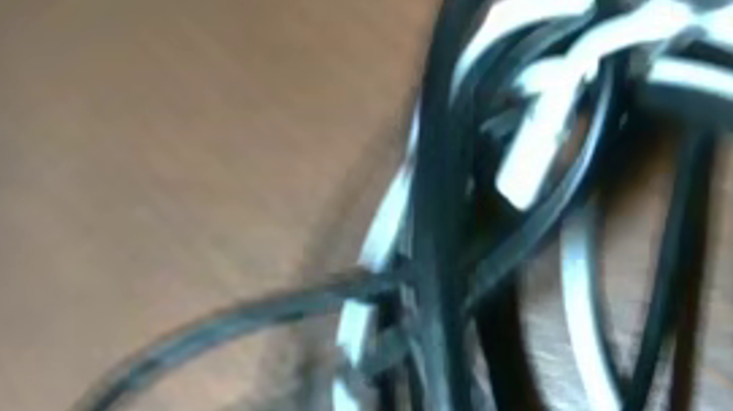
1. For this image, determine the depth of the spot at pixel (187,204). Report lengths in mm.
198 mm or so.
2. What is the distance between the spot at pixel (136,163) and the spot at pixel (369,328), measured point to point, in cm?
Close to 8.1 cm.
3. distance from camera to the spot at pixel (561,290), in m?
Estimated at 0.148 m.
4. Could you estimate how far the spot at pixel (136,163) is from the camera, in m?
I'd estimate 0.209 m.
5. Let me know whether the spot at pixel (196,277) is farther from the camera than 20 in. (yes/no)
No
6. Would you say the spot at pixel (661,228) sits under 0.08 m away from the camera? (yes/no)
No
